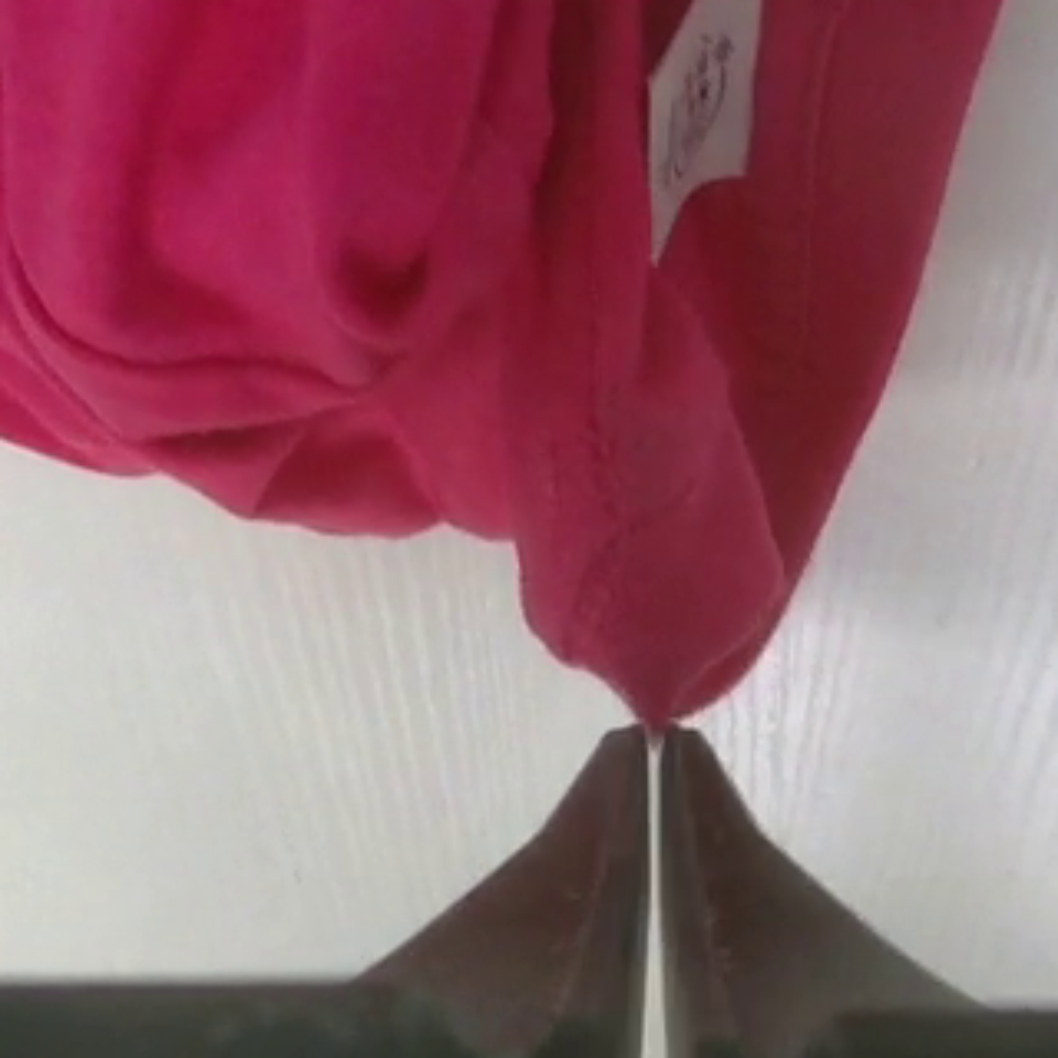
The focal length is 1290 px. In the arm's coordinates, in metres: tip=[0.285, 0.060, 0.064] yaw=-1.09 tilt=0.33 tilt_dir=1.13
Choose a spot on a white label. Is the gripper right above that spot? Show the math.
White label: pixel (699, 123)
Going straight down, the gripper lands at: (724, 530)
Gap right in the image ≈ -0.002 m
Gap up in the image ≈ 0.063 m
Image right, in the arm's axes = (cos(yaw), sin(yaw)) = (cos(-1.09), sin(-1.09)) = (0.462, -0.887)
Image up, in the arm's axes = (-sin(yaw), cos(yaw)) = (0.887, 0.462)
Move = gap right × image right + gap up × image up = -0.002 × (0.462, -0.887) + 0.063 × (0.887, 0.462) = (0.055, 0.031) m
Target = tip + move = (0.285, 0.060) + (0.055, 0.031) = (0.340, 0.091) m
Distance to move = √(0.055² + 0.031²) = 0.063 m
Lined up (within 0.02 m)? 0.063 ≥ 0.02, so no
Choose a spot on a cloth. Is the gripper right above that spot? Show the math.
Cloth: pixel (200, 150)
Going straight down, the gripper lands at: (724, 530)
Gap right in the image ≈ -0.047 m
Gap up in the image ≈ 0.066 m
Image right, in the arm's axes = (cos(yaw), sin(yaw)) = (cos(-1.09), sin(-1.09)) = (0.462, -0.887)
Image up, in the arm's axes = (-sin(yaw), cos(yaw)) = (0.887, 0.462)
Move = gap right × image right + gap up × image up = -0.047 × (0.462, -0.887) + 0.066 × (0.887, 0.462) = (0.037, 0.072) m
Target = tip + move = (0.285, 0.060) + (0.037, 0.072) = (0.322, 0.132) m
Distance to move = √(0.037² + 0.072²) = 0.081 m
Lined up (within 0.02 m)? 0.081 ≥ 0.02, so no
